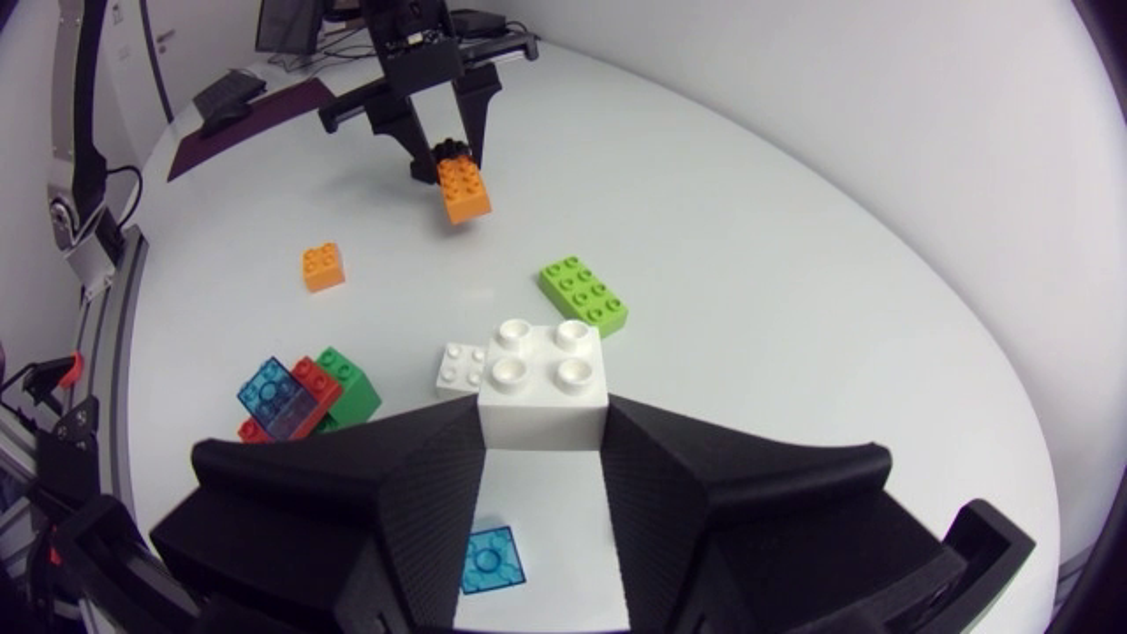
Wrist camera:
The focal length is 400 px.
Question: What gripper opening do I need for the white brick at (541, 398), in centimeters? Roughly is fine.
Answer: It measures about 3 cm.

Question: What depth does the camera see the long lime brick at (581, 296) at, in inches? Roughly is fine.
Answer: That's 11 in.

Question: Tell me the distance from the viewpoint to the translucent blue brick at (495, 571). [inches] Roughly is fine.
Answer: It's roughly 6 in from the lens.

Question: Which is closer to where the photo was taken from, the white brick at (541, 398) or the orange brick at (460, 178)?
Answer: The white brick is closer to the camera.

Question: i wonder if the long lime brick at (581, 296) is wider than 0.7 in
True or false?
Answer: true

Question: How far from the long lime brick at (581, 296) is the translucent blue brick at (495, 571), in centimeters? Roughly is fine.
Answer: 18 cm

